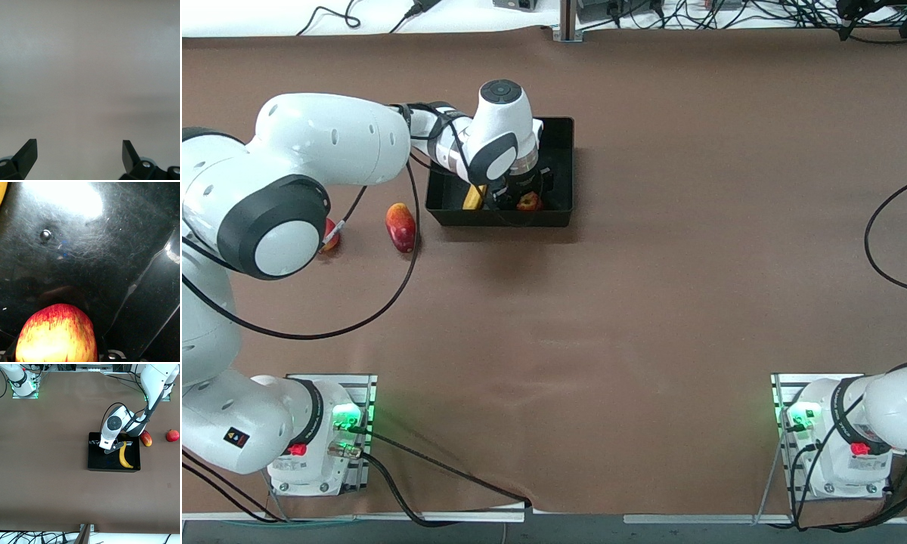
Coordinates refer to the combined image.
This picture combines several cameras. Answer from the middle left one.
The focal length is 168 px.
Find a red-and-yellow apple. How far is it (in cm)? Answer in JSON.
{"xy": [56, 338], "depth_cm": 10.7}
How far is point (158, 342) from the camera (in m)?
0.169
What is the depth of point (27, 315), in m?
0.169
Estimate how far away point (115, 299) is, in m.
0.166
